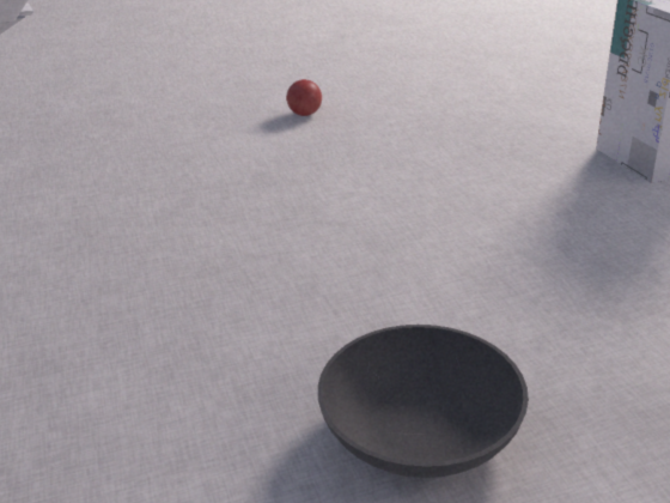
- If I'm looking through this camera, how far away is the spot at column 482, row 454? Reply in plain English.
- Somewhere near 42.6 centimetres.
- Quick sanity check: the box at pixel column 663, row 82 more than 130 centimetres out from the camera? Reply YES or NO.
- NO.
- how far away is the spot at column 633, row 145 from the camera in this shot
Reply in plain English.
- About 77.2 centimetres.
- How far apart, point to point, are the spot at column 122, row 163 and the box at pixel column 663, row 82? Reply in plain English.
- ~54.4 centimetres
